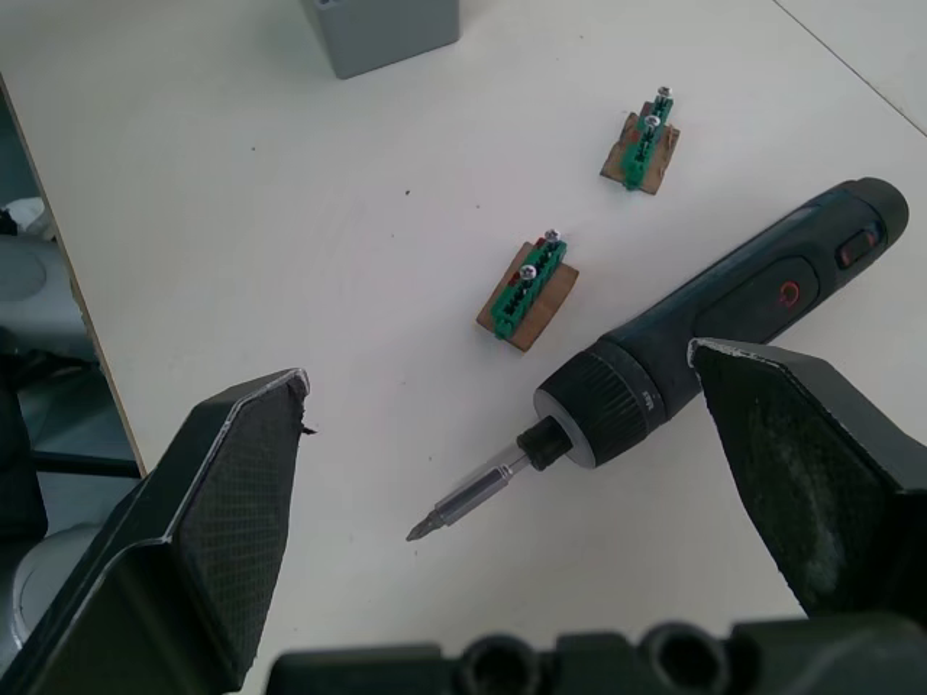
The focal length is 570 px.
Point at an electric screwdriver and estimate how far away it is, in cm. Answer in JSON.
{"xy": [623, 387], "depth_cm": 18.0}
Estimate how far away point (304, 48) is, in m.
0.29
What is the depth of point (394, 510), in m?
0.21
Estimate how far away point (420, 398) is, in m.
0.22
